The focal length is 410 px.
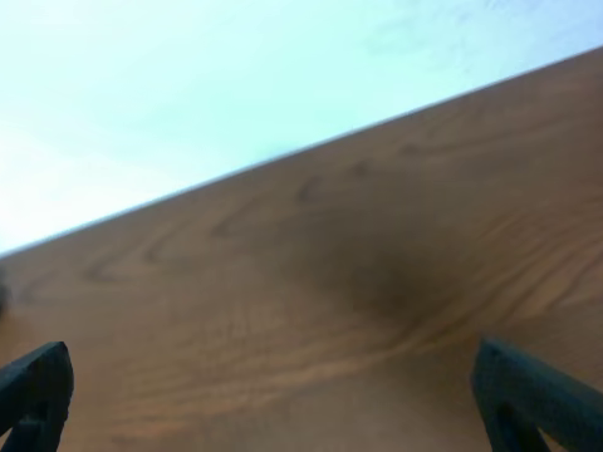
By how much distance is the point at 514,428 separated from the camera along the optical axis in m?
0.085

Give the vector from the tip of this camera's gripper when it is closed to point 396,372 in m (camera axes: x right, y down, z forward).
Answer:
(0.105, 0.117, 0.337)

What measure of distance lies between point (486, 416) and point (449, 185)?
503 millimetres

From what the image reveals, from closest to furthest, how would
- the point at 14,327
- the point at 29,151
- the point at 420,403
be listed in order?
1. the point at 420,403
2. the point at 29,151
3. the point at 14,327

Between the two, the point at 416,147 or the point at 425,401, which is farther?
the point at 416,147

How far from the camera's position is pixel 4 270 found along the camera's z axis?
61.8 cm

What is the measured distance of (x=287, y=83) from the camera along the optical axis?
0.544 meters

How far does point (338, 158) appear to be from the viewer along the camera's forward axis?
626mm

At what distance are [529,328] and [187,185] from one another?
48.3 centimetres

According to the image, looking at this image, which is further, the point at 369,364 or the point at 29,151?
the point at 29,151

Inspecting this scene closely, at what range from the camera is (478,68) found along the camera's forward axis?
63.0 centimetres

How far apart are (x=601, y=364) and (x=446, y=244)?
0.184 meters

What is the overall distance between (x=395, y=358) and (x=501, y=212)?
9.05 inches

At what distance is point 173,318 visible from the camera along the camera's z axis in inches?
20.27

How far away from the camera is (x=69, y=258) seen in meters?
0.608

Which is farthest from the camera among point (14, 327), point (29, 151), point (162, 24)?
point (14, 327)

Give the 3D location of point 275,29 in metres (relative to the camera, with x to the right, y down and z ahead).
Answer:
(-0.031, -0.235, 0.484)

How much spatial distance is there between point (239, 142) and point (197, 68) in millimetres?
131

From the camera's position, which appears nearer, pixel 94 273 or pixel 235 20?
pixel 235 20

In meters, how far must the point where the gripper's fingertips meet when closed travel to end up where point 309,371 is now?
0.375

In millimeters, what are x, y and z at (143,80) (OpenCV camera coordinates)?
(-192, -177, 480)

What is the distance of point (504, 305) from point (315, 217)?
0.813ft

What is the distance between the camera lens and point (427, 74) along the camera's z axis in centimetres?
60.9

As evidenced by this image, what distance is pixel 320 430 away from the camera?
0.411 m

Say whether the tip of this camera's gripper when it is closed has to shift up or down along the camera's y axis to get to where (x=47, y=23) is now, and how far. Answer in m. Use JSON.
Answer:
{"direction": "up", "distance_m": 0.248}

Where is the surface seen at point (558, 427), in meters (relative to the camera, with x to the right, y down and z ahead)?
(0.042, 0.033, 0.070)

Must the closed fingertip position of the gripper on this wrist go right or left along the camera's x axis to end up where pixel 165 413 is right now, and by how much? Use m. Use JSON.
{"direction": "left", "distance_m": 0.145}
